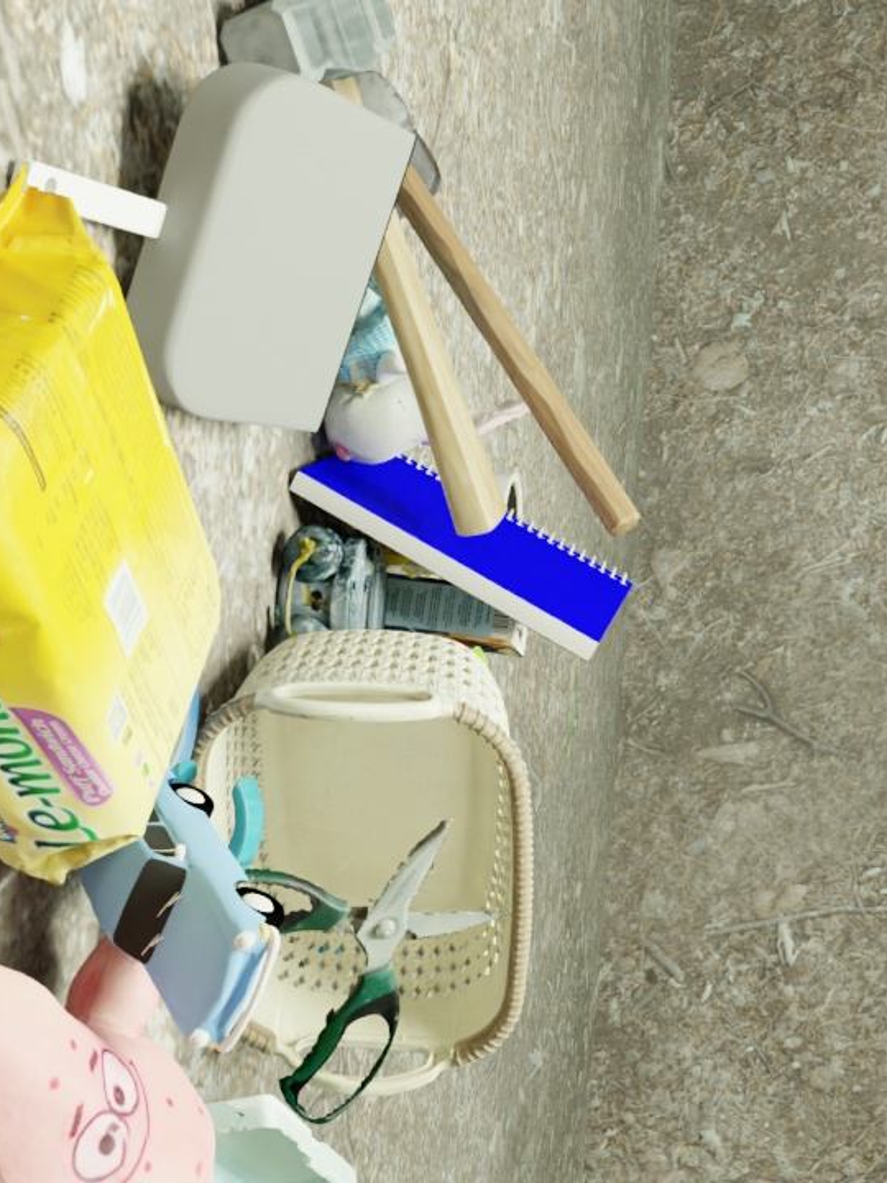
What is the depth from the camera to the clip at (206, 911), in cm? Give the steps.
Opposite edges: (206, 812), (196, 1043)
Physical size across the line of sight ≈ 10.8 cm
Apparent size = √((206 − 196)² + (1043 − 812)²) = 231 px
Focal length ≈ 1510 px
Depth = focal length × physical size / apparent size = 1510 × 10.8 / 231 = 70.6 cm
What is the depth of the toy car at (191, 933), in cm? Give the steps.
Opposite edges: (91, 863), (236, 1043)
Physical size across the line of sight ≈ 9.6 cm
Apparent size = √((236 − 91)² + (1043 − 863)²) = 231 px
Depth = focal length × physical size / apparent size = 1510 × 9.6 / 231 = 62.8 cm
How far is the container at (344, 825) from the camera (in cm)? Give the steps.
Opposite edges: (370, 631), (370, 1095)
Physical size across the line of sight ≈ 25.9 cm
Apparent size = 1095 − 631 = 464 px
Depth = focal length × physical size / apparent size = 1510 × 25.9 / 464 = 84.3 cm
